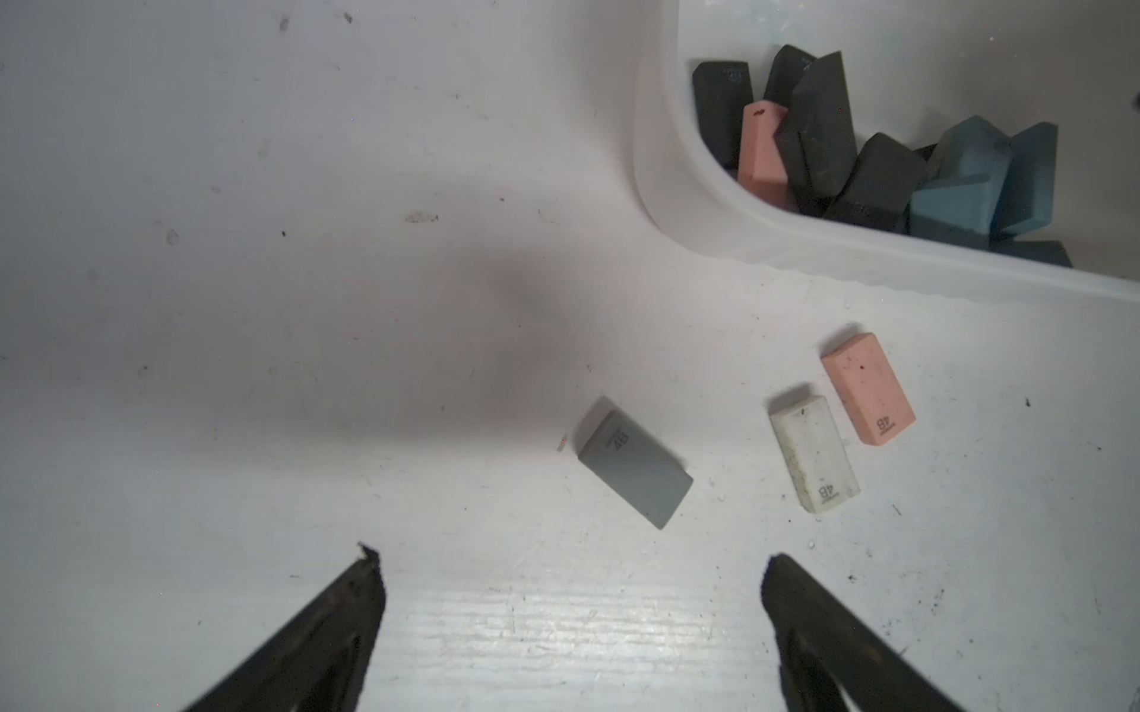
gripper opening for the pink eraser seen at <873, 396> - 27 millimetres
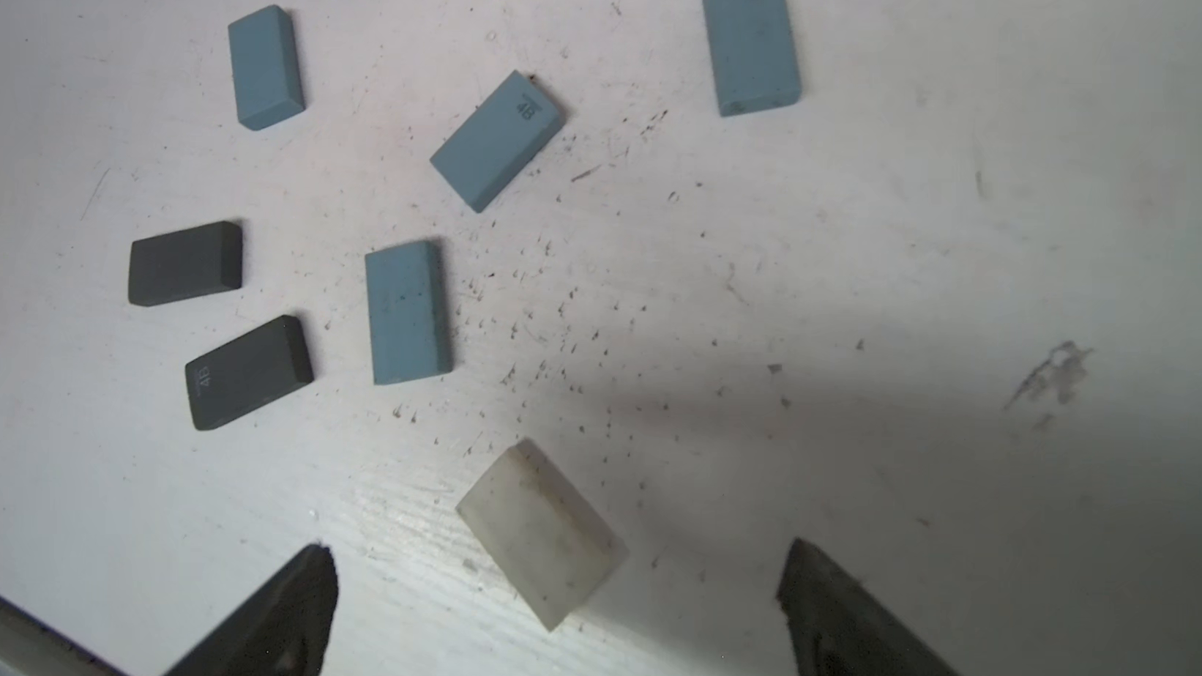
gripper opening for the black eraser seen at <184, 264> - 26 millimetres
